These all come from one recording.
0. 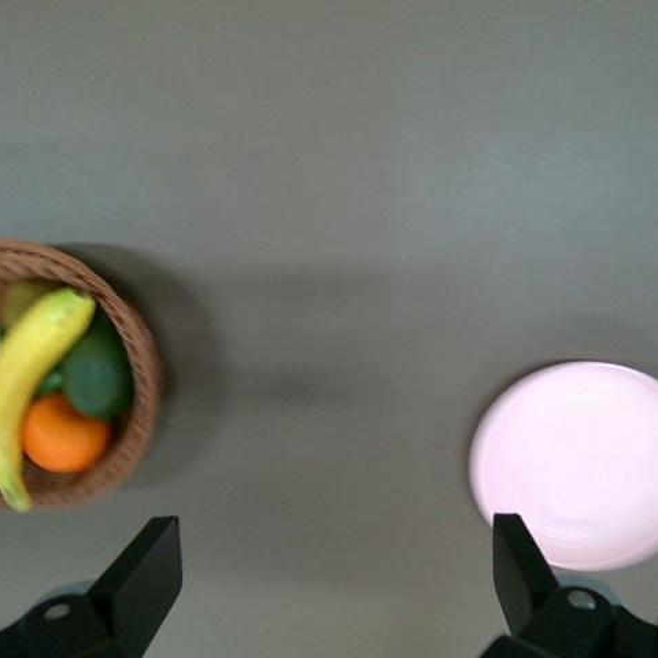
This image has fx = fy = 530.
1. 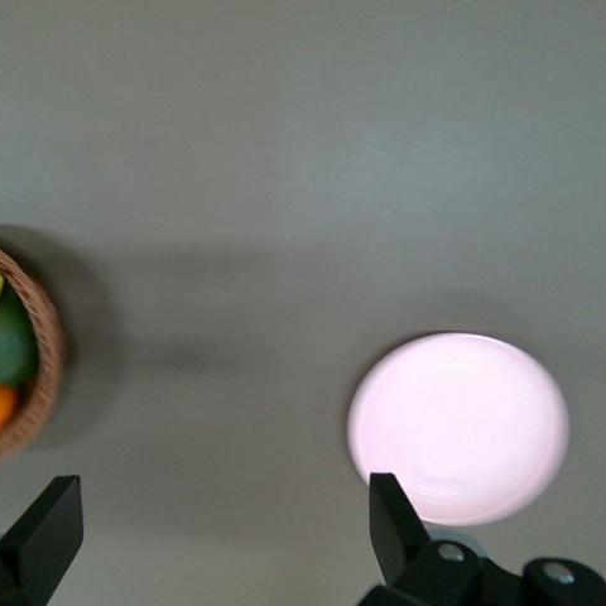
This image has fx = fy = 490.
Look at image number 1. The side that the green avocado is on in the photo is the left.
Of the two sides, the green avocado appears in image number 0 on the left.
